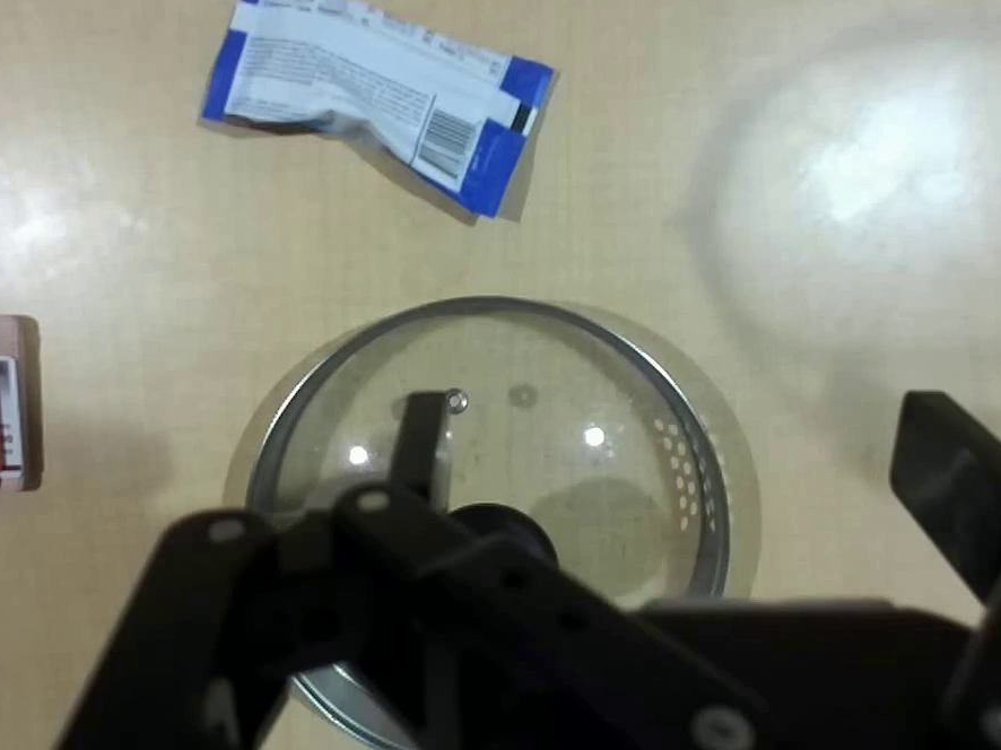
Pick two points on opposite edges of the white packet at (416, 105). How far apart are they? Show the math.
Actual size ≈ 14.0 cm
Endpoints: (224, 37), (530, 146)
Size in the image = √((530 − 224)² + (146 − 37)²) = 325 px
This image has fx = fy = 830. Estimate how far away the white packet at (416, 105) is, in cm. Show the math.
Distance = focal length × actual size ÷ size in the image = 830 × 14.0 ÷ 325 = 35.8 cm
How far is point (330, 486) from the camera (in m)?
0.380
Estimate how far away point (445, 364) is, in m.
0.378
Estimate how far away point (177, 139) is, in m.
0.370
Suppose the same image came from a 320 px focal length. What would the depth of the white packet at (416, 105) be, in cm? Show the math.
Distance = focal length × actual size ÷ size in the image = 320 × 14.0 ÷ 325 = 13.8 cm
